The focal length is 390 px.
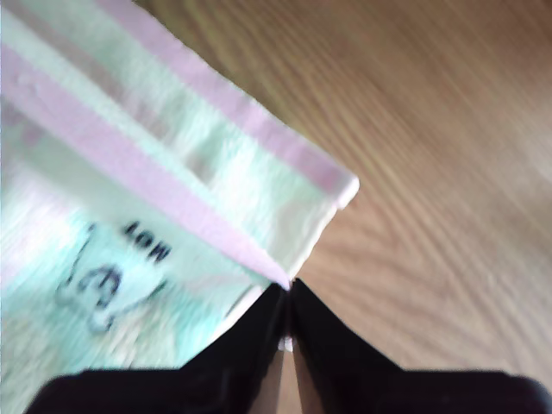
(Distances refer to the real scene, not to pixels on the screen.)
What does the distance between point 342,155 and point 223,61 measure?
0.066 m

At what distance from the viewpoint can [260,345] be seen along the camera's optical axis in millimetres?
87

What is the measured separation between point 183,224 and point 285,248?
42 mm

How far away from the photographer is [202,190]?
15.8 cm

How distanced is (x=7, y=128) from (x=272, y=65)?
0.353 ft

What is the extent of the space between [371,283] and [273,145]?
72mm

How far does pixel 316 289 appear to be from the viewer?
163mm

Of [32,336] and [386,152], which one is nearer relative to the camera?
[32,336]

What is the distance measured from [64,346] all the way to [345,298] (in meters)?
0.109

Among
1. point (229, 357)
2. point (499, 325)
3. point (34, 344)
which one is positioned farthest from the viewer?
point (499, 325)

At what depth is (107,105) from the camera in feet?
0.517

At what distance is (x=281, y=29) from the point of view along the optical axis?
17.5cm

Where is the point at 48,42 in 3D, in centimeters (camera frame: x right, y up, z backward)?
(-9.5, 6.8, -16.0)

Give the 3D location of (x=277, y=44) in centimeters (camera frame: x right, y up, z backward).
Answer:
(-0.2, 7.3, -17.4)

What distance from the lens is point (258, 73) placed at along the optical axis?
6.73 inches

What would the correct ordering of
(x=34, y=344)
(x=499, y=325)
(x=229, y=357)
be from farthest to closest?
1. (x=499, y=325)
2. (x=34, y=344)
3. (x=229, y=357)

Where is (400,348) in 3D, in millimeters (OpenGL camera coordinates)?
(50, -59, -165)

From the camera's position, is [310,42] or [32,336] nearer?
[32,336]

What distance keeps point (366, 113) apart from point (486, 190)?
0.215 ft

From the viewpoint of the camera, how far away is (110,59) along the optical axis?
163 mm

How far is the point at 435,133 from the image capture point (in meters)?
0.179

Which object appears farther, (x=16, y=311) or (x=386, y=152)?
(x=386, y=152)

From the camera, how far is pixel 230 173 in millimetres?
163
